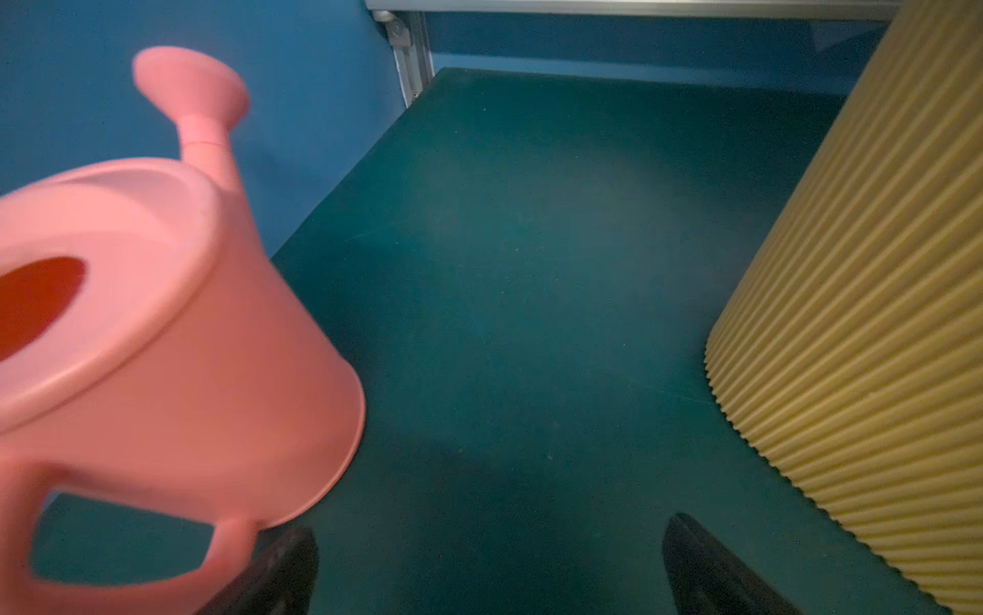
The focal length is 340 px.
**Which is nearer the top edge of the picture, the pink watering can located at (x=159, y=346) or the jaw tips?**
the pink watering can located at (x=159, y=346)

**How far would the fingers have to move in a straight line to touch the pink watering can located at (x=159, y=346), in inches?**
3.6 in

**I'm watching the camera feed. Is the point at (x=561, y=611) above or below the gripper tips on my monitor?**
below

